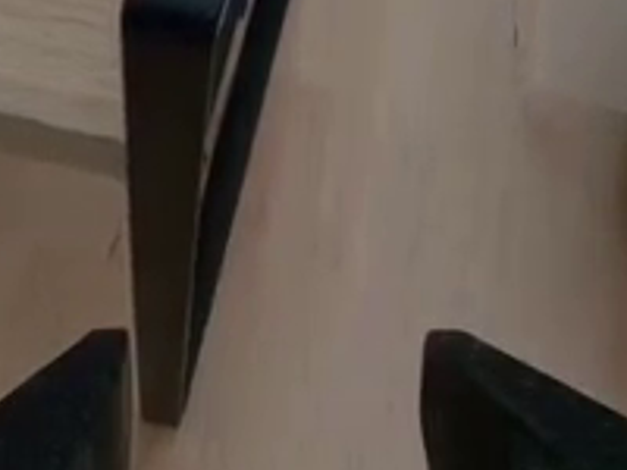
How far into the scene is the spot at pixel <572, 198>, counting from the camera? Give it in mm.
roughly 322 millimetres
Guess how far the spot at pixel <427, 271> is from the lens. Give it in mm.
roughly 303 millimetres
Of the spot at pixel <161, 386> and the spot at pixel <318, 95>, which is a longer way from the camera?
the spot at pixel <318, 95>
What's the range from the camera to the spot at pixel <471, 92>? Give it in mm.
roughly 332 millimetres
Which object lies further away from the lens, the spot at pixel <424, 51> or the spot at pixel <39, 227>?
the spot at pixel <424, 51>
The spot at pixel <471, 92> from the spot at pixel <427, 271>, distance? Give it in mm.
roughly 66 millimetres
